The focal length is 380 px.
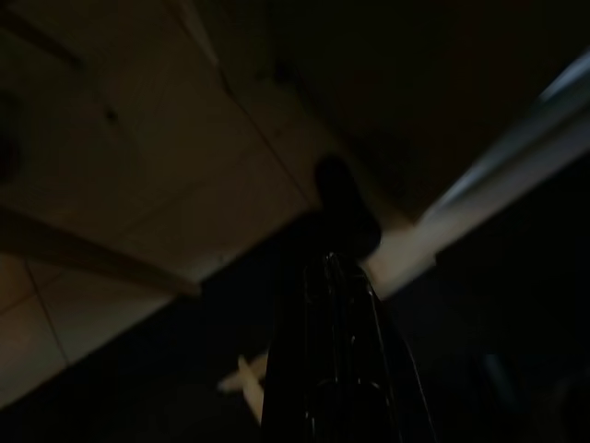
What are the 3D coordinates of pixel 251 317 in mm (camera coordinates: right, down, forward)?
(-79, 166, 640)

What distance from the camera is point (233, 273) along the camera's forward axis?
2.178 feet

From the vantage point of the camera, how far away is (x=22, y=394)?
63.7cm

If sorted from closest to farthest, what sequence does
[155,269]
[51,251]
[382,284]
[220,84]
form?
[51,251] → [155,269] → [382,284] → [220,84]

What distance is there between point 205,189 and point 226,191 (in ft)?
0.137

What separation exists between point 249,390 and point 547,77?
574 mm

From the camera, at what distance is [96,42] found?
865 millimetres

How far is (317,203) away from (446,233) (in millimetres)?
236

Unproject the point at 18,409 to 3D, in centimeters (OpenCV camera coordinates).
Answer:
(-47.5, 32.0, 63.1)

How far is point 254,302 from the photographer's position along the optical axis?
64.7 cm

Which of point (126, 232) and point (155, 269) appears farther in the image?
point (126, 232)

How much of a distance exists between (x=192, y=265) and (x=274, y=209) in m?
0.180

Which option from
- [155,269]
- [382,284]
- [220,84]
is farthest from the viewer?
[220,84]

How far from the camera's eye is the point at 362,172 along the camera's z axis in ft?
2.293

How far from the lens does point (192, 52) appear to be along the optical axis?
823mm

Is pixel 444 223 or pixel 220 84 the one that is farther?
pixel 220 84

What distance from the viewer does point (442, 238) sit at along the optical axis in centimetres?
65.6

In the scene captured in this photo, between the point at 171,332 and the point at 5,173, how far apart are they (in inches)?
20.78

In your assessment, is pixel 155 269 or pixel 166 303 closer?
pixel 155 269

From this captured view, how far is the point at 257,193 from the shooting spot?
0.704 metres

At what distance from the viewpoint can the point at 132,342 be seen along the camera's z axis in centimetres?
64.4

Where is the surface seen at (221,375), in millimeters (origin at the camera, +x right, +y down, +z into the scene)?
(-126, 256, 617)

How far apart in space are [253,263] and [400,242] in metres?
0.264
